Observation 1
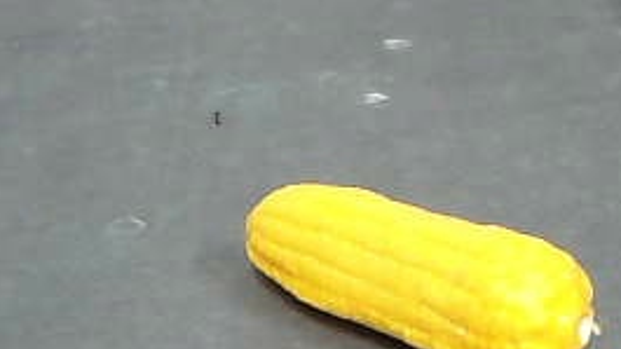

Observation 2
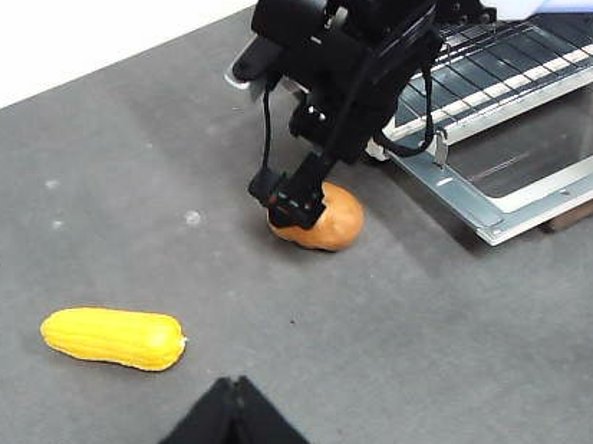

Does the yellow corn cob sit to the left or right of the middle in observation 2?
left
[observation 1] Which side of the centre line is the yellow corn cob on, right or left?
right
